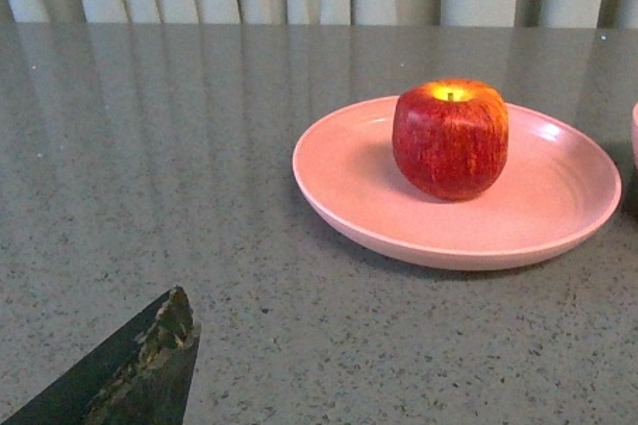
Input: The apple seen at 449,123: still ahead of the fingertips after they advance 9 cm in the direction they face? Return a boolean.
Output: True
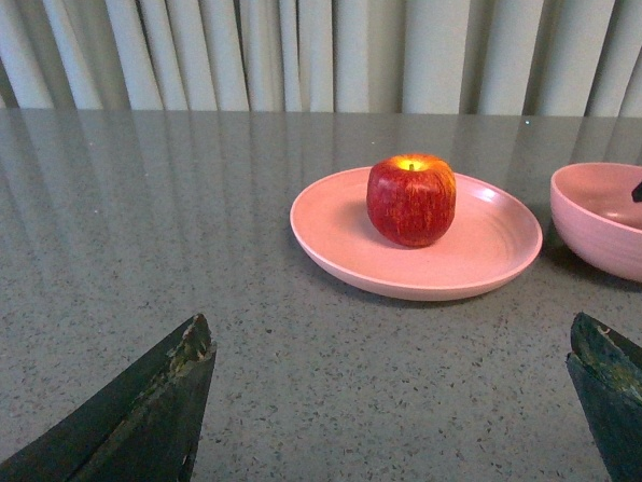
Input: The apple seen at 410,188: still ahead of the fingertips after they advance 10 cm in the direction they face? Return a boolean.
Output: True
